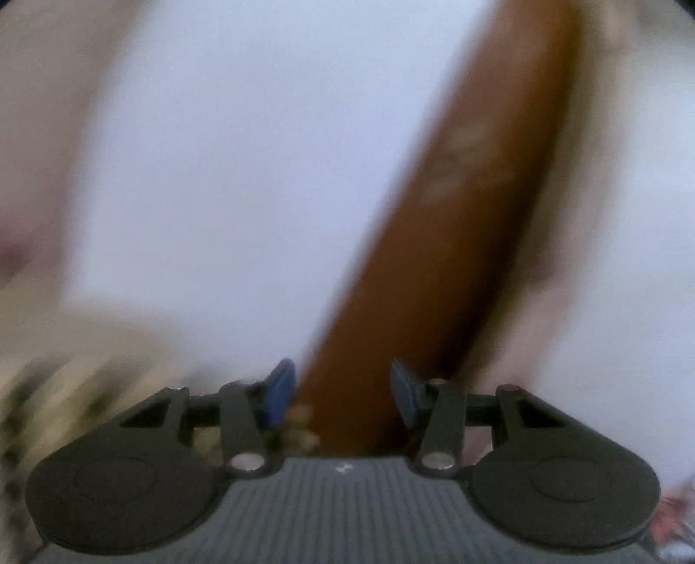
Depth to the point at (231, 146), please. (Unit: m)
Answer: approx. 0.297m
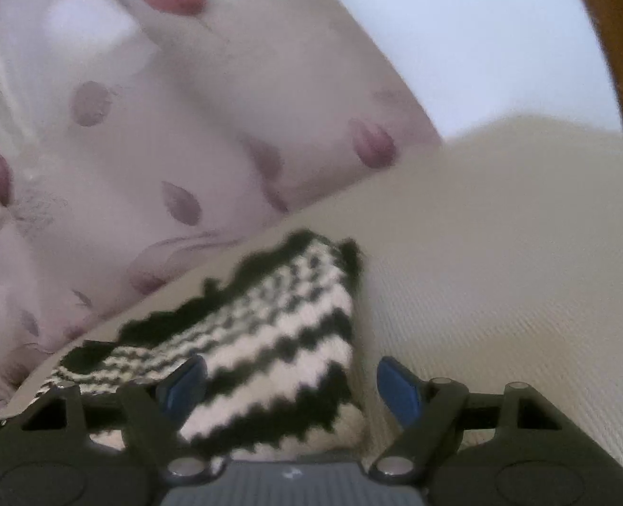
Depth to the point at (478, 186), please. (Unit: m)
Answer: approx. 0.335m
